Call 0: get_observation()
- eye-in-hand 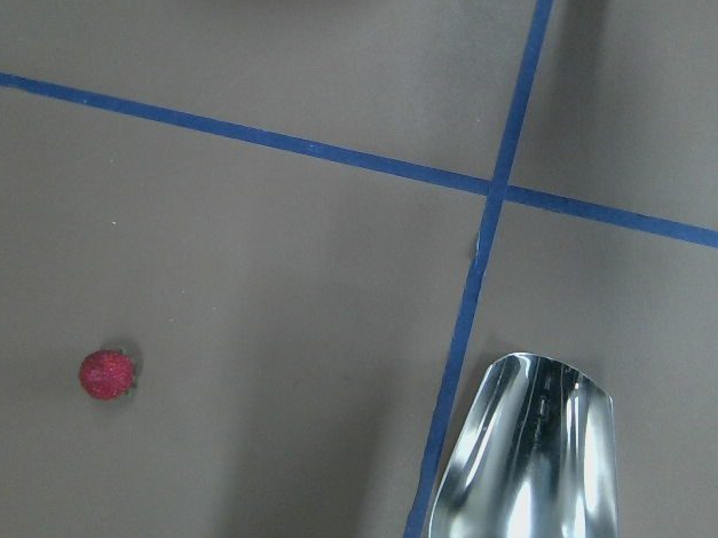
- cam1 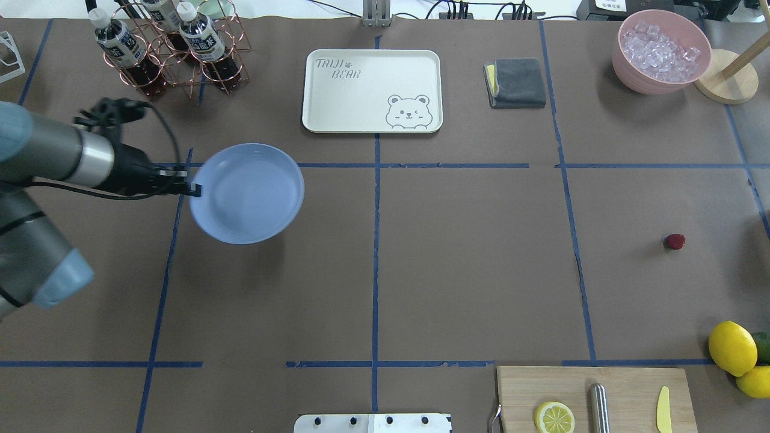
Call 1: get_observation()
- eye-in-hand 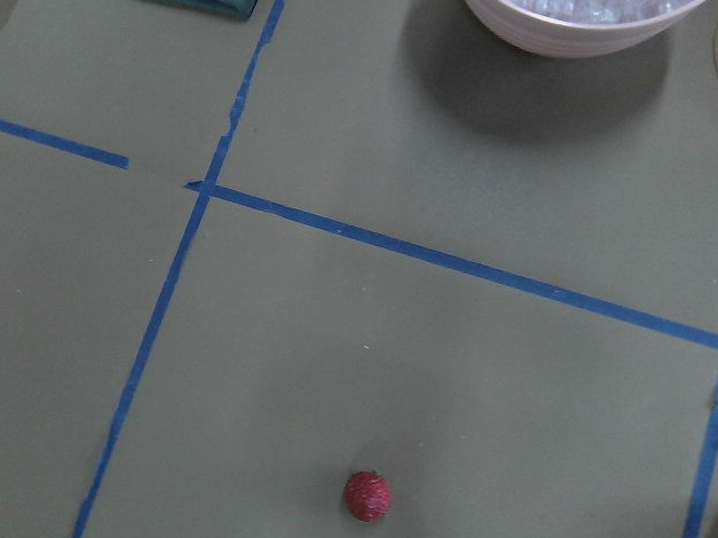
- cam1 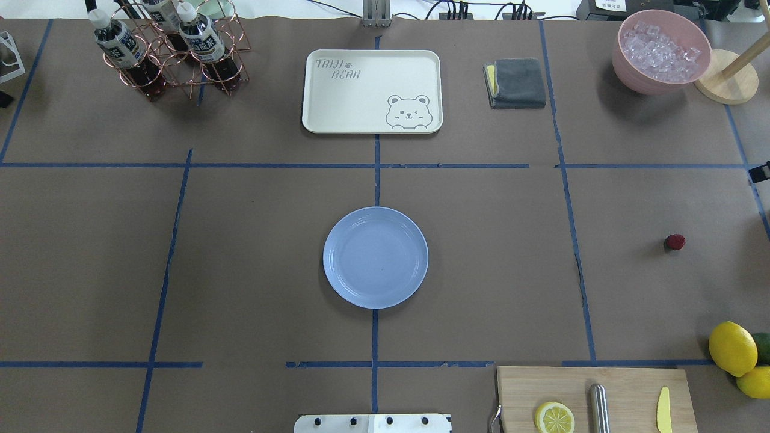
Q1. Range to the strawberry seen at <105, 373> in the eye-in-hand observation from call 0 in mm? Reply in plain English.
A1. From the lens, the strawberry seen at <105, 373> in the eye-in-hand observation from call 0 is about 323 millimeters away.

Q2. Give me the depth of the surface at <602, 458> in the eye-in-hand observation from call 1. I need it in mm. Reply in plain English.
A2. Along the camera's viewing axis, the surface at <602, 458> in the eye-in-hand observation from call 1 is 360 millimeters out.

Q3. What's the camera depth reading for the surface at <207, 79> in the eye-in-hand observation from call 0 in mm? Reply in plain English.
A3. The surface at <207, 79> in the eye-in-hand observation from call 0 lies at roughly 361 millimeters from the camera.

